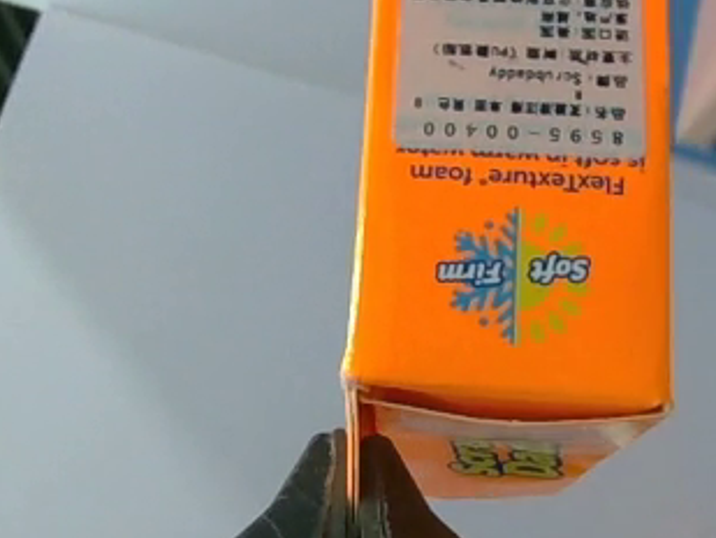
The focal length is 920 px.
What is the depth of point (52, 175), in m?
0.91
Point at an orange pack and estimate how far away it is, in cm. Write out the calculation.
Pixel: (508, 353)
Endpoints: (367, 134), (668, 134)
Size in pixels = 668 − 367 = 301 px
Physical size ≈ 4.0 cm
Depth = focal length × physical size ÷ size in pixels = 920 × 4.0 ÷ 301 = 12.2 cm
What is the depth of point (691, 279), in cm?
95.8
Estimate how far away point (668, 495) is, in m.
0.91
